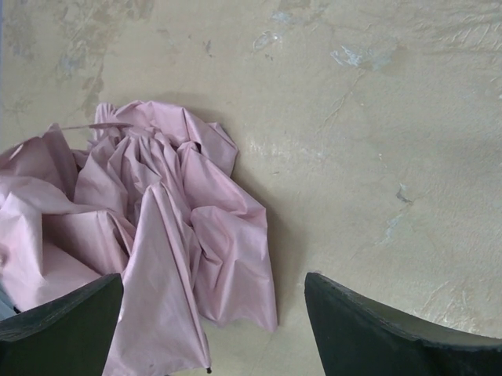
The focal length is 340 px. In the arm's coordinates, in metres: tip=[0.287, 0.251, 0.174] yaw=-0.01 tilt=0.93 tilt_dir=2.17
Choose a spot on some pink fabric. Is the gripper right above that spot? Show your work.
Pink fabric: pixel (194, 243)
Where the gripper would land: (333, 233)
Offset right in the image: about -0.084 m
Offset up in the image: about -0.006 m
Image right, in the arm's axes = (cos(yaw), sin(yaw)) = (cos(-0.01), sin(-0.01)) = (1.000, -0.010)
Image up, in the arm's axes = (-sin(yaw), cos(yaw)) = (0.010, 1.000)
Move = offset right * image right + offset up * image up = -0.084 * (1.000, -0.010) + (-0.006) * (0.010, 1.000) = (-0.084, -0.005) m
Goal = tip + move = (0.287, 0.251) + (-0.084, -0.005) = (0.203, 0.246) m
Length of the move = sqrt((-0.084)^2 + (-0.005)^2) = 0.084 m
Lined up (within 0.02 m)? 0.084 >= 0.02, so no
